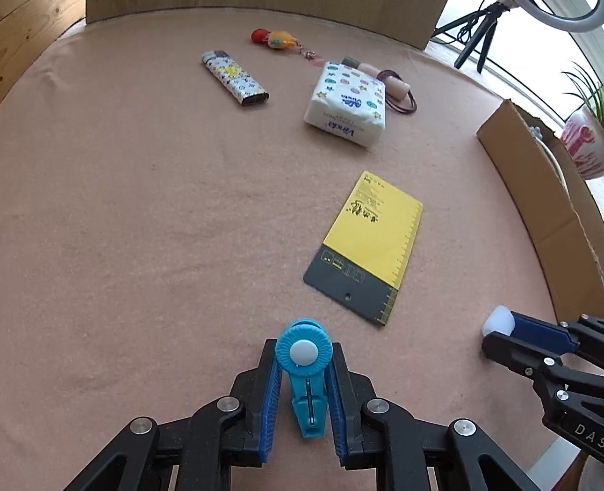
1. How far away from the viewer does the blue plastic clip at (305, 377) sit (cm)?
10.0 cm.
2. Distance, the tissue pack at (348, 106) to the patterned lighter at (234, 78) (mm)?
89 mm.
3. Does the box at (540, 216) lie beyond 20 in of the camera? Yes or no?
No.
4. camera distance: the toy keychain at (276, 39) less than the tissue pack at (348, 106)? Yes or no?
No.
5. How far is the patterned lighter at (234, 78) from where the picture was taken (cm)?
18.9 cm.
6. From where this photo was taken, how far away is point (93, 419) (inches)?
3.4 in.
